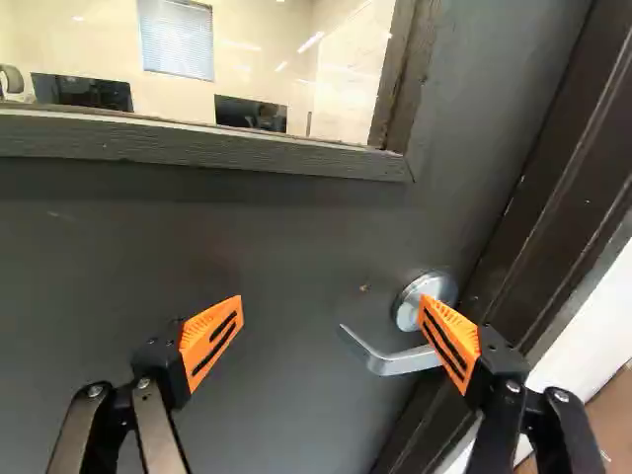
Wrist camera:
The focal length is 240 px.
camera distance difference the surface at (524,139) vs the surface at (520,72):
33 mm.
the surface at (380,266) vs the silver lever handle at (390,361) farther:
The surface at (380,266).
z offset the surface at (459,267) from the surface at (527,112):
70 mm.
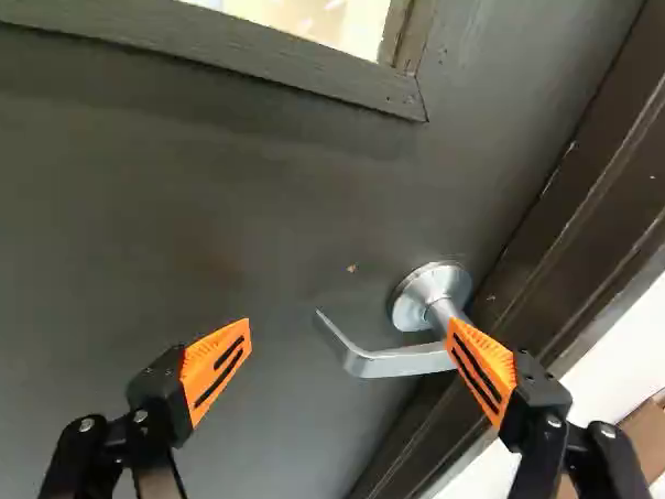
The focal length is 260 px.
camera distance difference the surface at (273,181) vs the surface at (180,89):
31 mm.
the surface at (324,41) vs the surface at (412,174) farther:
The surface at (412,174).
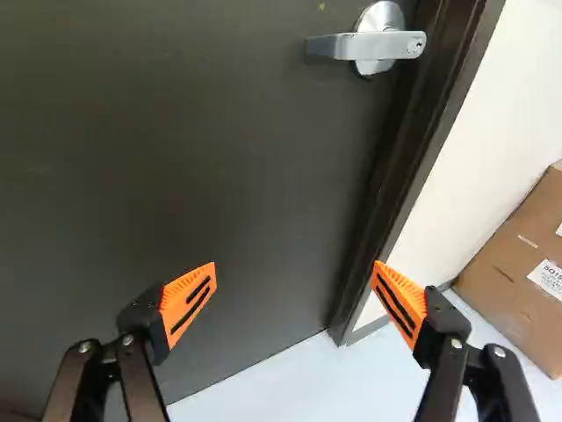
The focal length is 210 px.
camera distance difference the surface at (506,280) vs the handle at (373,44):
605 mm.
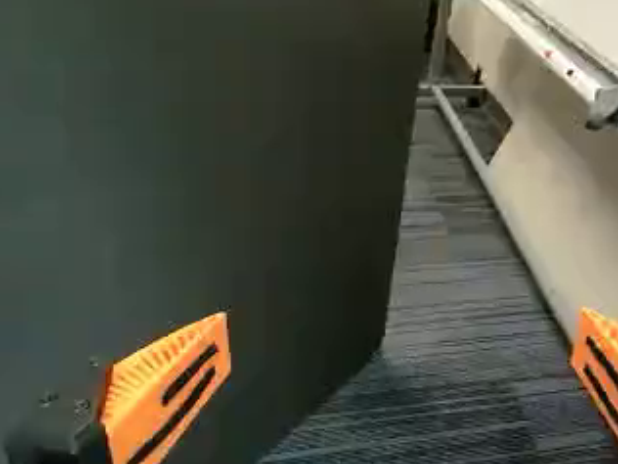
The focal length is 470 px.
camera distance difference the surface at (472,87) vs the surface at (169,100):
1585 mm.
